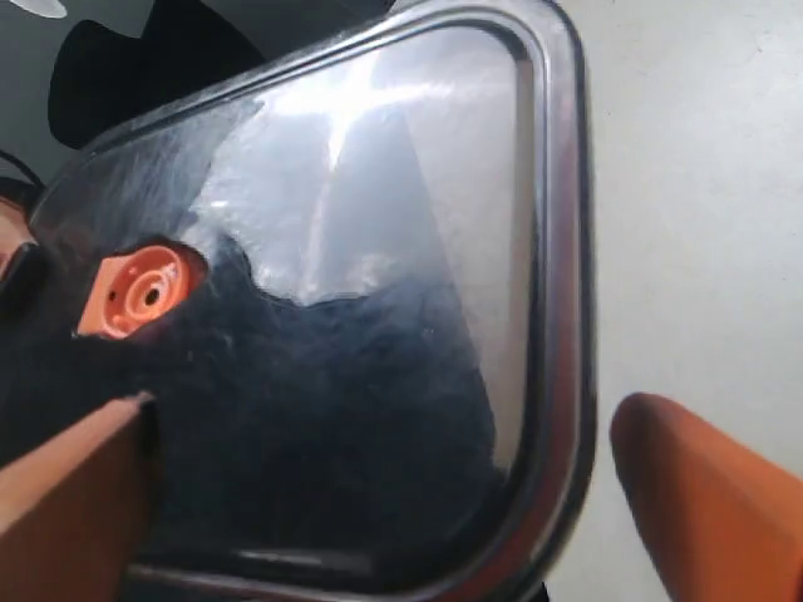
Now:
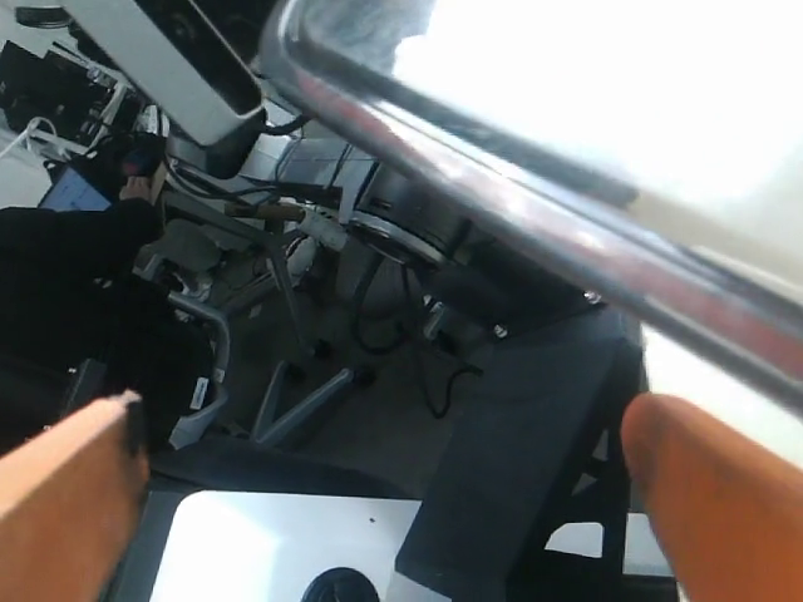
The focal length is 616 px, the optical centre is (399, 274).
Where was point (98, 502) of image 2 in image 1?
on the gripper
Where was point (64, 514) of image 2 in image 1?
on the gripper
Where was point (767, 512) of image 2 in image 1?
on the gripper
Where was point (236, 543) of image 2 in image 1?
out of view
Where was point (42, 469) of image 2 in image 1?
on the gripper
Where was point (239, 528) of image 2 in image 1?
out of view
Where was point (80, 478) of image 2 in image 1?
on the gripper
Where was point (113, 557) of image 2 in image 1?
on the gripper
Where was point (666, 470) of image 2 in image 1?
on the gripper
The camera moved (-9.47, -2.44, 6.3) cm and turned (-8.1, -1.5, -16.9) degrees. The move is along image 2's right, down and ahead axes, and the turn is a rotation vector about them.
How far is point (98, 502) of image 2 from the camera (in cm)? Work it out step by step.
In image 1: it moves with the camera, so can't triangulate
Depth ≈ 10.1 cm
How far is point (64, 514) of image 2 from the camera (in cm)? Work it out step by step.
In image 1: it moves with the camera, so can't triangulate
Depth ≈ 9.2 cm
